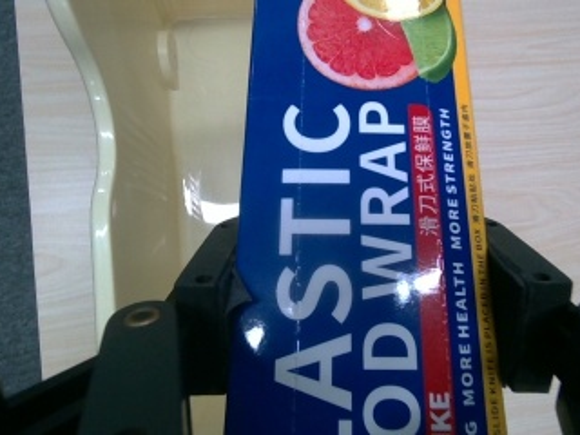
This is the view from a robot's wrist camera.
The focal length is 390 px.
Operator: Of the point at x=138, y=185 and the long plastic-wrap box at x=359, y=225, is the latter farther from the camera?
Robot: No.
